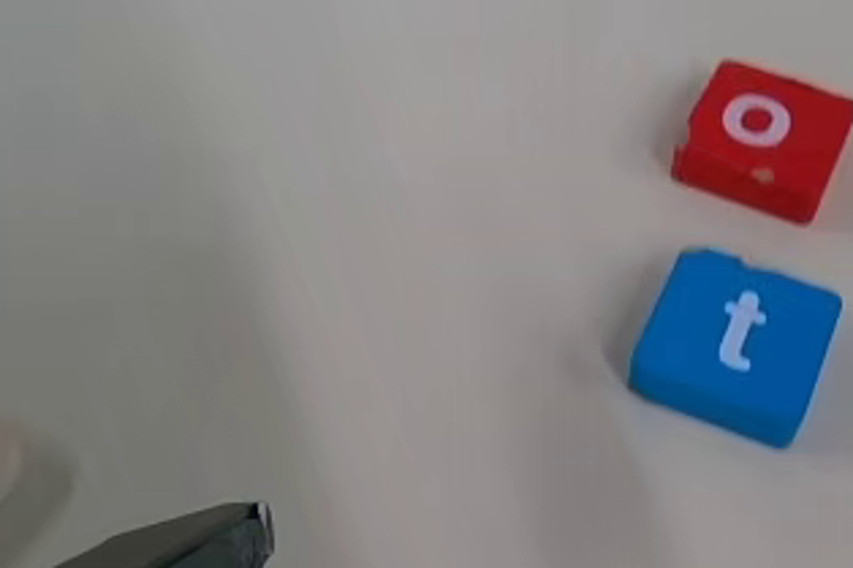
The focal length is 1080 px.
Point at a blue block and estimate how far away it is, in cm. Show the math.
Location: (737, 338)
Edge pixels: (653, 314), (819, 374)
Apparent size = √((819 − 653)² + (374 − 314)²) = 177 px
Actual size ≈ 3.1 cm
Depth = focal length × actual size ÷ apparent size = 1080 × 3.1 ÷ 177 = 18.9 cm
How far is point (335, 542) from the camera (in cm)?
17.5
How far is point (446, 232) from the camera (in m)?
0.211
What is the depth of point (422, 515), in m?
0.178
